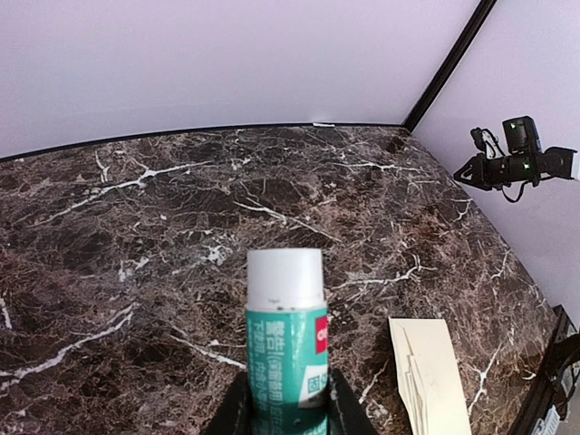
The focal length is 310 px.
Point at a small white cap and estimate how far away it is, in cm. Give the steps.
Position in the image: (285, 276)
Endpoints: (248, 279), (323, 279)
Size in the image = 323 - 248 = 75 px
Physical size ≈ 2.0 cm
Distance = focal length · physical size / size in the image = 310 · 2.0 / 75 = 8.3 cm
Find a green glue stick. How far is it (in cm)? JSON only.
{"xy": [286, 319], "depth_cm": 7.5}
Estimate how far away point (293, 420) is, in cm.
7.1
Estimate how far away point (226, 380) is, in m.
0.283
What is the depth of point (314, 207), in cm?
49.1
